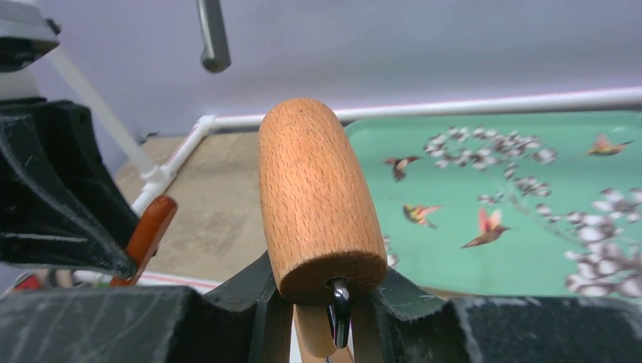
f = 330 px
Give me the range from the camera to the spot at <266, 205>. About 8.3 cm from the camera.
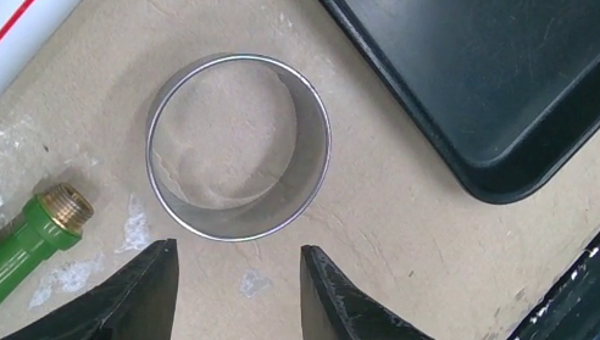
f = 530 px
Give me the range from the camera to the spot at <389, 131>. About 28.5 cm from the camera.
